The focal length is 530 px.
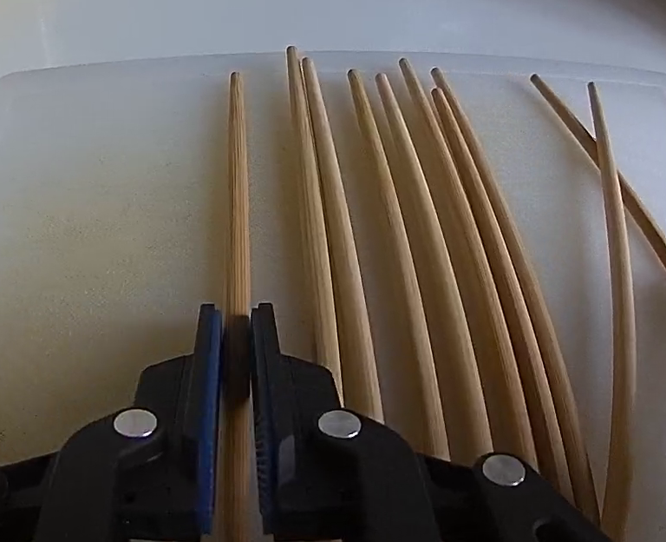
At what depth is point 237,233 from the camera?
14.7cm

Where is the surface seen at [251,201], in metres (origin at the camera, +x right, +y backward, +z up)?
(-0.024, -0.156, 0.021)

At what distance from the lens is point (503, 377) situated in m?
0.134

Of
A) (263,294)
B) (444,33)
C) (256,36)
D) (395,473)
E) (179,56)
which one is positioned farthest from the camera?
(444,33)

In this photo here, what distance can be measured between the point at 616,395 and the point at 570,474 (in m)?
0.031

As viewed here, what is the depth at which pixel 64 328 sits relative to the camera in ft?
0.411

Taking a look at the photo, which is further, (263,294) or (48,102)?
(48,102)

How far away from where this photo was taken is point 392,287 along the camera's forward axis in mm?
148

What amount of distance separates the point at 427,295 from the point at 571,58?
0.196 metres

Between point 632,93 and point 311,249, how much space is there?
0.673ft

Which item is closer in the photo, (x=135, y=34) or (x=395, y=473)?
(x=395, y=473)

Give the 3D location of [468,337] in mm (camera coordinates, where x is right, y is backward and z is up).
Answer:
(36, -138, -18)

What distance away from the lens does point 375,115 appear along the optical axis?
18.5 cm

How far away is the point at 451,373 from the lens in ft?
0.445

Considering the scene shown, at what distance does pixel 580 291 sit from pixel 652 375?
0.038m

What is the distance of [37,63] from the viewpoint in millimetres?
186

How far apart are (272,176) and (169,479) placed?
0.360ft

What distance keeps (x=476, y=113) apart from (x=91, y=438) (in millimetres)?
178

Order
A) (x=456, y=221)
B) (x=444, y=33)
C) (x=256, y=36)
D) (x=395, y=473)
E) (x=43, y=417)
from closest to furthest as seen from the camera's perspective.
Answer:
(x=395, y=473), (x=43, y=417), (x=456, y=221), (x=256, y=36), (x=444, y=33)

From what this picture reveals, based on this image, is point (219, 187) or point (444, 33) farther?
point (444, 33)

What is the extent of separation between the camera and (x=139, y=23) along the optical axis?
0.211 meters

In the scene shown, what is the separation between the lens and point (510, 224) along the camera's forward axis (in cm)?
16.2

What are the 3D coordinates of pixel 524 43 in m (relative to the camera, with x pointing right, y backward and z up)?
(0.108, -0.256, 0.116)
